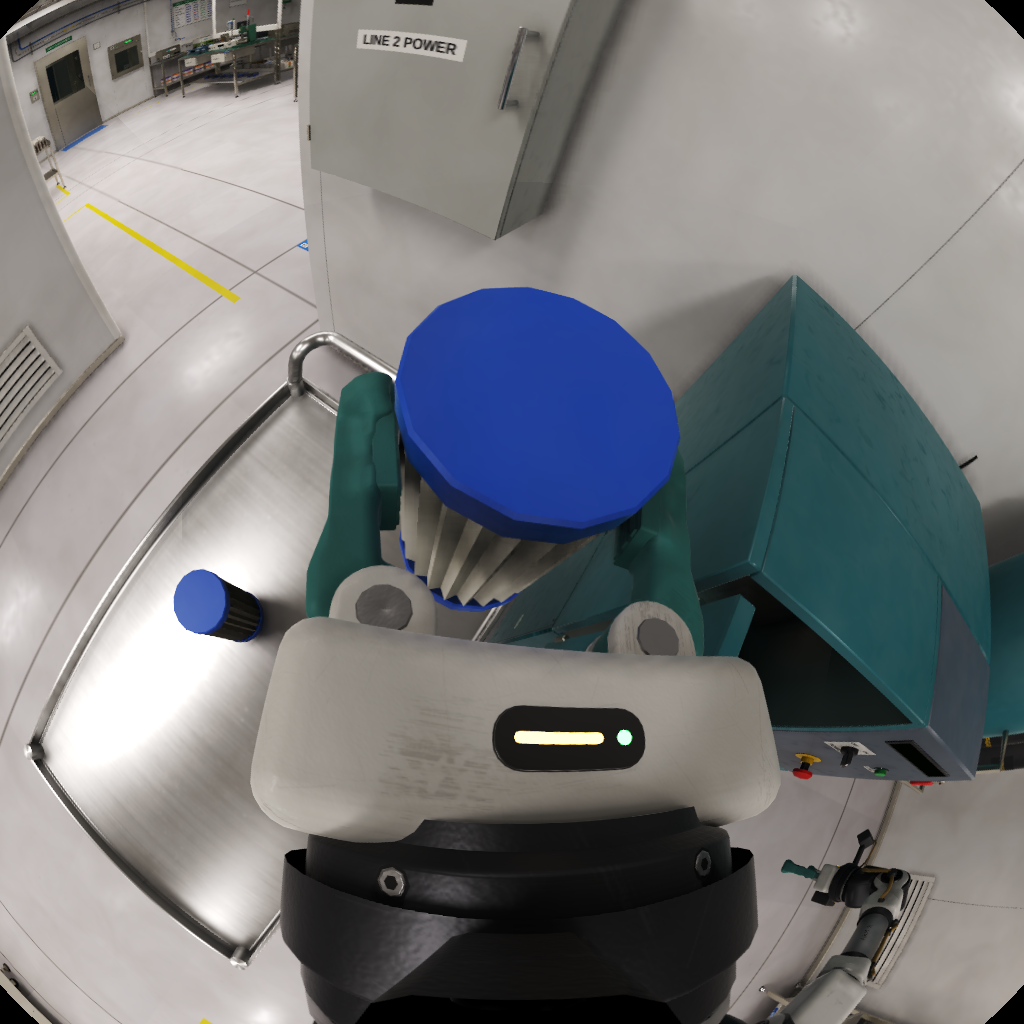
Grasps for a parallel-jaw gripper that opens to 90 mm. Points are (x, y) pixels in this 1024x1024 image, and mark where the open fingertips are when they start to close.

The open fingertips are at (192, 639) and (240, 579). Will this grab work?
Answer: Yes

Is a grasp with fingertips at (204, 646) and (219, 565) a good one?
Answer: Yes

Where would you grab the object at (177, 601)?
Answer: [[202, 644], [223, 567]]

